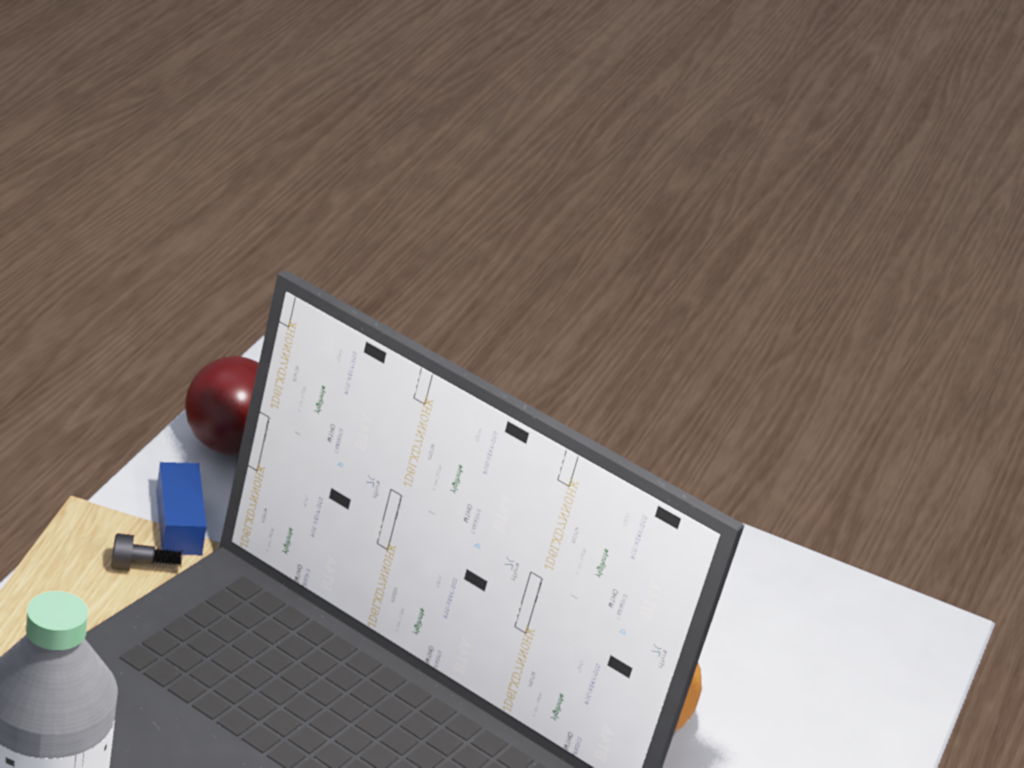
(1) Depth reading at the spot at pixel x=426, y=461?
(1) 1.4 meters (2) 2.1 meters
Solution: 1
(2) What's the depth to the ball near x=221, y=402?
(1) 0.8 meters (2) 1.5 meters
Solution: 2
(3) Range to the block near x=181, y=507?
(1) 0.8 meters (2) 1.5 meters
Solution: 2
